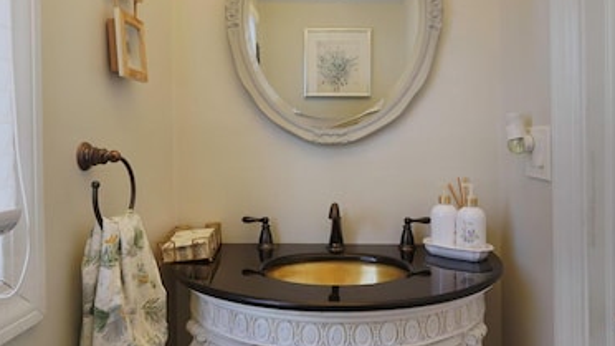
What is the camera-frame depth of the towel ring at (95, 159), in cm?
88.0
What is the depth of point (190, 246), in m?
1.165
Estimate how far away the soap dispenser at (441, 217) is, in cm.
121.9
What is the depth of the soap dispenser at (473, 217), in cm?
117.9
